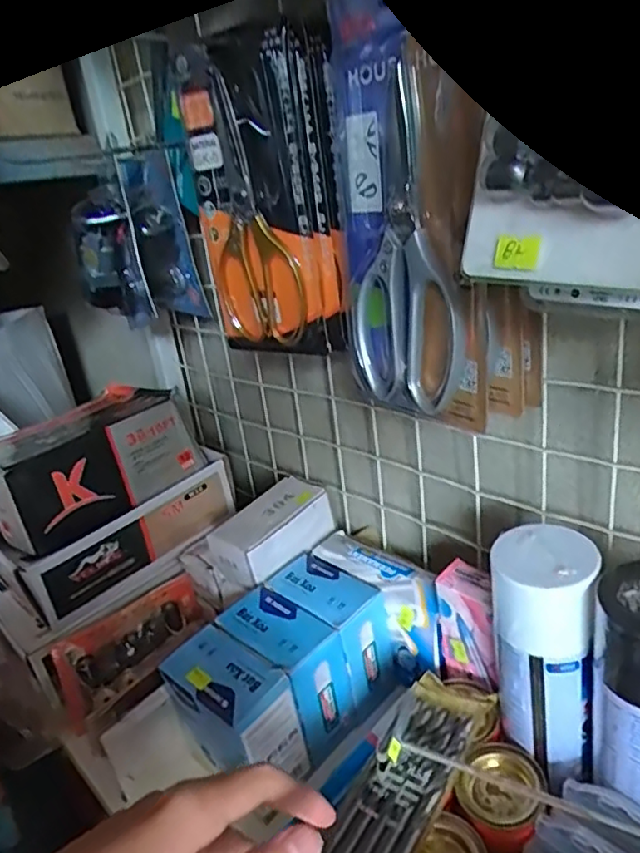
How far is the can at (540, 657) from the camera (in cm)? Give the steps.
Opposite edges: (552, 524), (552, 792)
Real size across the line of sight ≈ 17.3 cm
Size in the image = 792 - 524 = 268 px
Focal length ≈ 610 px
Depth = focal length * real size / size in the image = 610 * 17.3 / 268 = 39.4 cm
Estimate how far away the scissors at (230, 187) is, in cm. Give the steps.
Opposite edges: (204, 51), (272, 340)
Real size across the line of sight ≈ 22.9 cm
Size in the image = sqrt((272 - 204)^2 + (340 - 51)^2) = 297 px
Depth = focal length * real size / size in the image = 610 * 22.9 / 297 = 47.0 cm
